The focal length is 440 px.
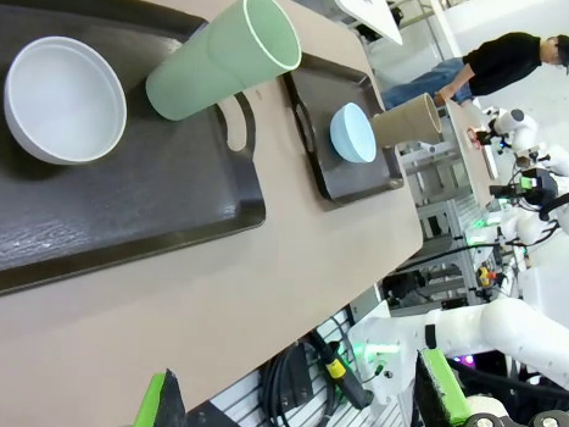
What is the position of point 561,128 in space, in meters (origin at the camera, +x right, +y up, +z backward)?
(2.880, 0.868, -3.918)

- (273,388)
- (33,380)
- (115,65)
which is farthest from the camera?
(273,388)

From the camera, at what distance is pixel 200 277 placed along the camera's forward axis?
0.54 metres

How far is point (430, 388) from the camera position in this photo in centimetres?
11.7

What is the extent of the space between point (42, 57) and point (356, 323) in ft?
3.02

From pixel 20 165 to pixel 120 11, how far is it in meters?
0.25

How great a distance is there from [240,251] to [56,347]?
0.33m

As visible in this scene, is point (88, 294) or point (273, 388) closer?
point (88, 294)

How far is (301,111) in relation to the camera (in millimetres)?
832

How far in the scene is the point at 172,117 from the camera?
522 millimetres

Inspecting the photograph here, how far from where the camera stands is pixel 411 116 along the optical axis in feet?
3.36

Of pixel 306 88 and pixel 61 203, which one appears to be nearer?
pixel 61 203

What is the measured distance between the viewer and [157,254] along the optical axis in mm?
473

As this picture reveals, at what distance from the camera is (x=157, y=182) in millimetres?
499

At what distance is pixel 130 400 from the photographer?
0.40m

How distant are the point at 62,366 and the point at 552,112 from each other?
4812 millimetres

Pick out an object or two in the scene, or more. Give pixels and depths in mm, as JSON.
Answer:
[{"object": "white bowl", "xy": [66, 100], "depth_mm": 373}, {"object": "pale green cup", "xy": [221, 56], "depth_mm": 423}, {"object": "table", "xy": [191, 322], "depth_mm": 506}]

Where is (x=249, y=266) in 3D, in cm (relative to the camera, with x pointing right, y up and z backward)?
(-5.1, -7.7, -63.9)
